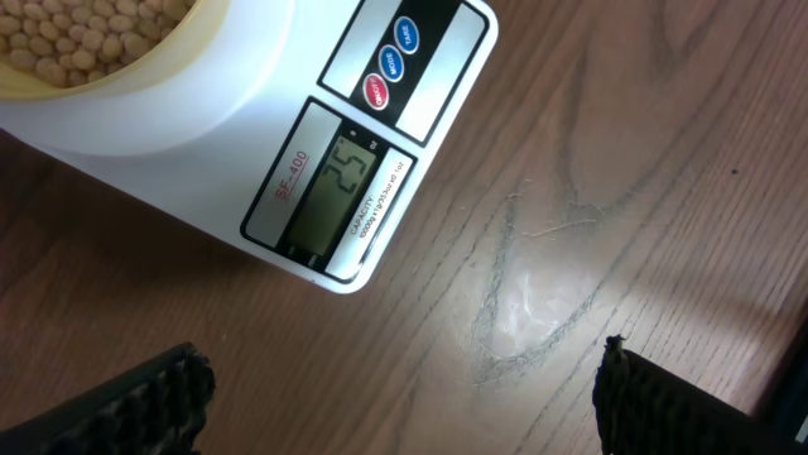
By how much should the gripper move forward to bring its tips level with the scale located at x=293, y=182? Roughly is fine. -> The approach depth from the fingertips to the scale located at x=293, y=182 is about 10 cm.
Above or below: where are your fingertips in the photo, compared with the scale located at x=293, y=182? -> The fingertips appear below the scale located at x=293, y=182 in the photo.
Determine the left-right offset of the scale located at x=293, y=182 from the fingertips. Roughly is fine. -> Centering the tool tip on the scale located at x=293, y=182 calls for a sideways translation of 5 cm to the left.
